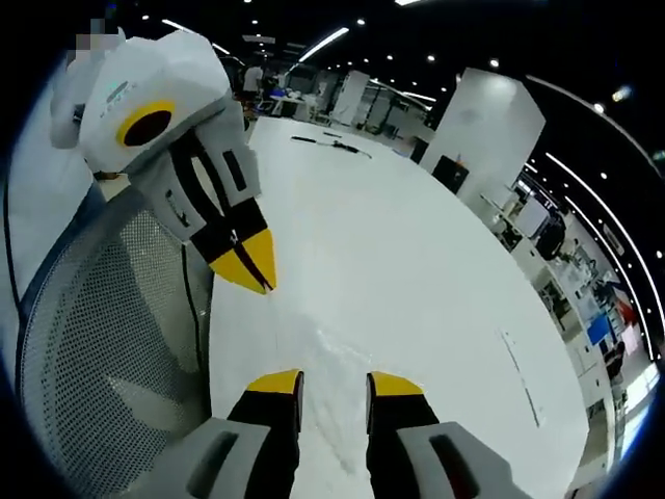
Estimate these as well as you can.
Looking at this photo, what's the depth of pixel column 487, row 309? ~44.0 cm.
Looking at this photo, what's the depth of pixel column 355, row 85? ~366.1 cm.
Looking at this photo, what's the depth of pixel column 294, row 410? ~6.9 cm.
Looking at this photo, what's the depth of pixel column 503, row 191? ~170.3 cm.
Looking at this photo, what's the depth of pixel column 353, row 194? ~60.9 cm.
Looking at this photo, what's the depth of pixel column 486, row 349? ~34.4 cm.
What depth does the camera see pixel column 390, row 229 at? ~53.6 cm.
